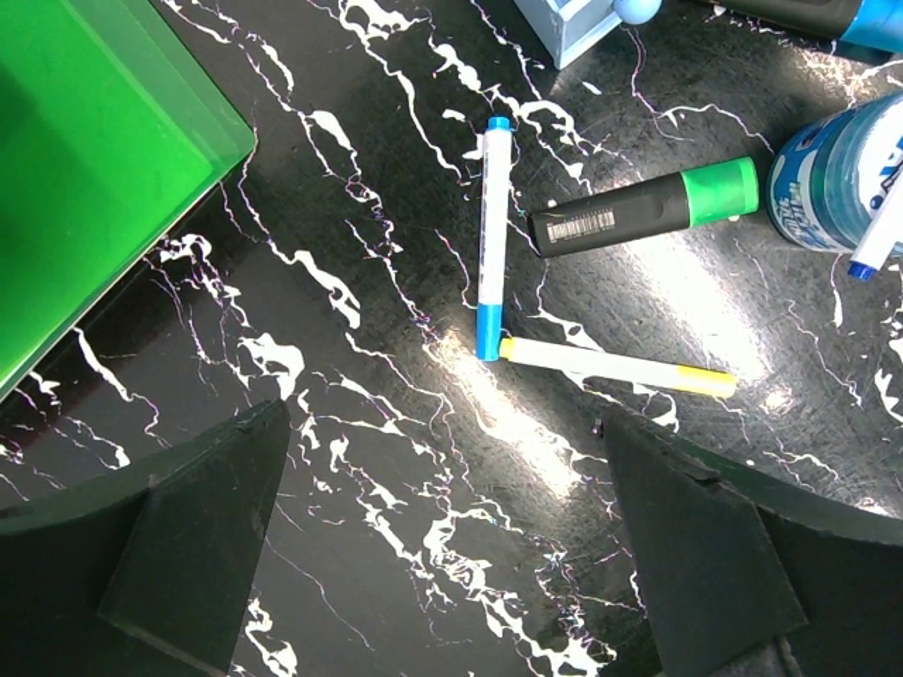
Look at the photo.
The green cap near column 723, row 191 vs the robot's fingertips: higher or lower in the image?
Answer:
higher
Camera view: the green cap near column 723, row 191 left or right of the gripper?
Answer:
right
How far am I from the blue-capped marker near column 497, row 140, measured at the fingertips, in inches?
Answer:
6.8 in
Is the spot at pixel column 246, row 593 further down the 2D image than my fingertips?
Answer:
yes
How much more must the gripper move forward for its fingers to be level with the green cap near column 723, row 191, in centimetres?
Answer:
14.1 cm
